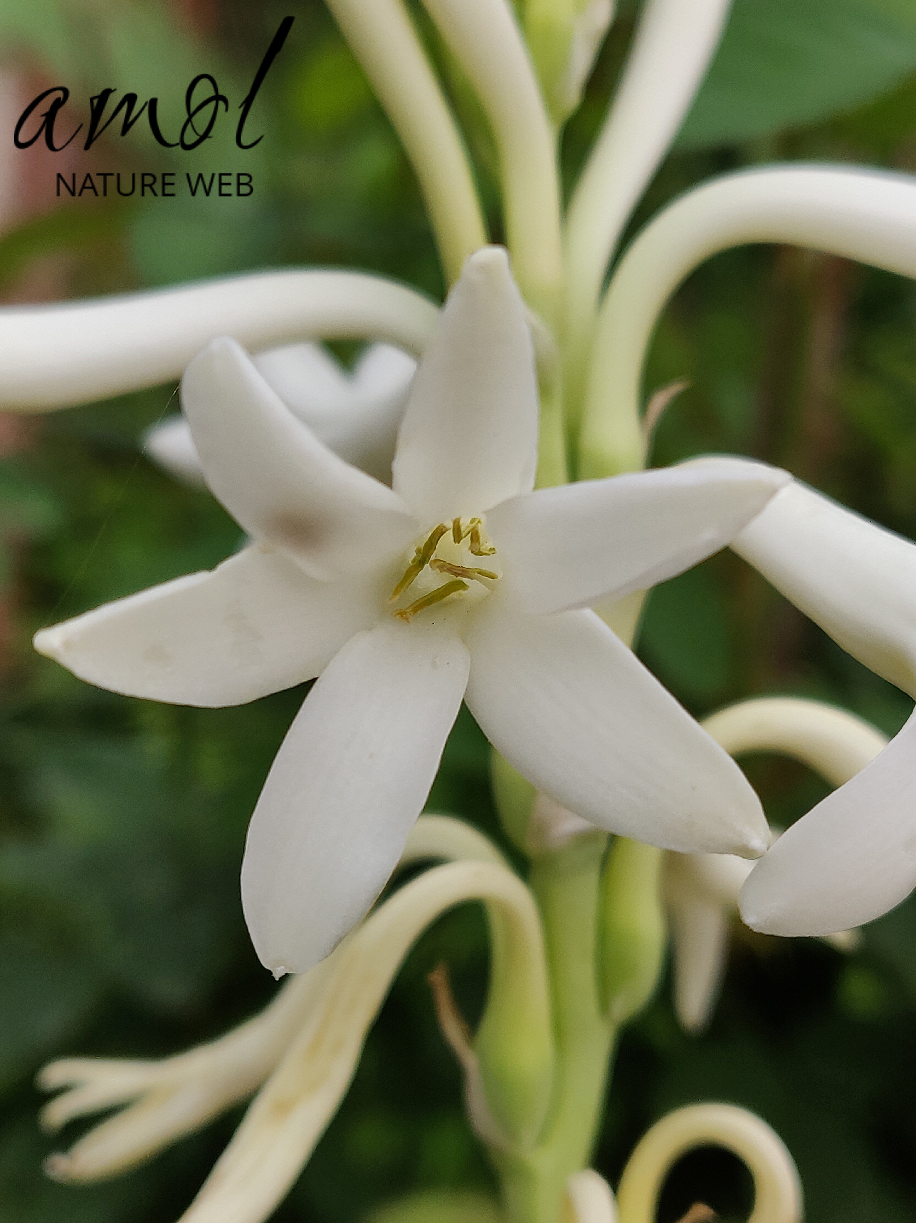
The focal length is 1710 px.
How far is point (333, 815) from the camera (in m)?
0.088
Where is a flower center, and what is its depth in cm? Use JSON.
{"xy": [447, 565], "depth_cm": 9.5}
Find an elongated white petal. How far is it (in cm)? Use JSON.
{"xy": [349, 788], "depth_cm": 8.8}
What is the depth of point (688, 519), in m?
0.083
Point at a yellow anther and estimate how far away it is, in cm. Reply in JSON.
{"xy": [419, 561], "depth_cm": 9.6}
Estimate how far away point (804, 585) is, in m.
0.097
